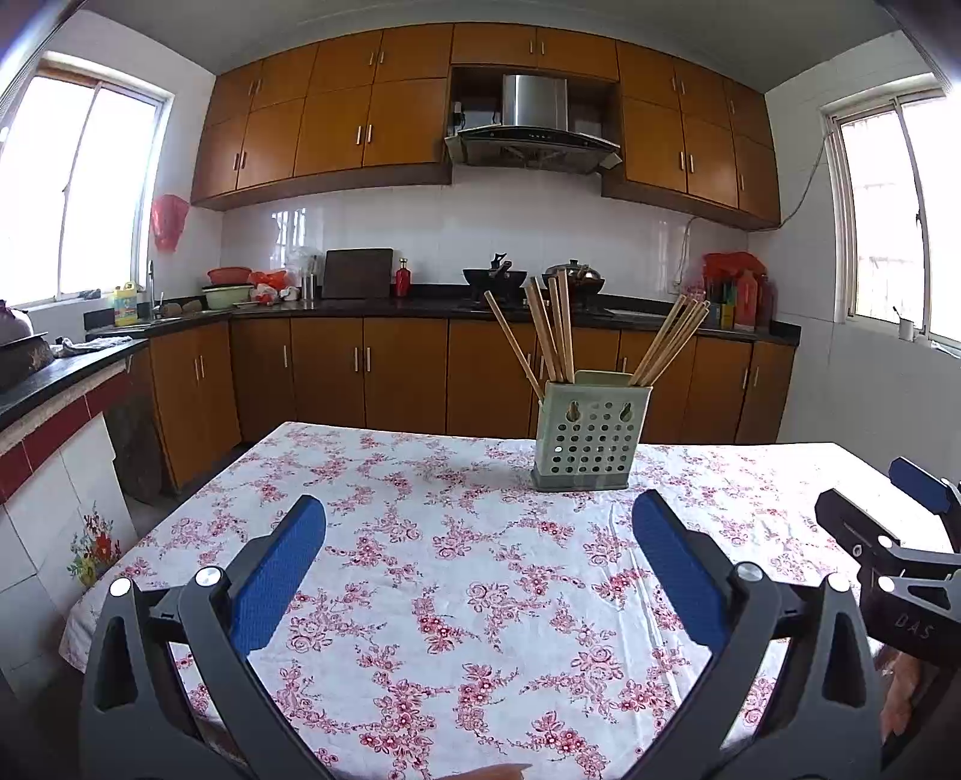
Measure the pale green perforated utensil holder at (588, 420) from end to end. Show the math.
True size ~ 15.1 cm
Endpoints: (583, 489), (598, 371)
Size in pixels = sqrt((598 - 583)**2 + (489 - 371)**2) = 119 px
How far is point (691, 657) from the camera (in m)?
0.19
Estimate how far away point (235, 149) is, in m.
1.45
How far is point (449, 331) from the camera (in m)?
1.53
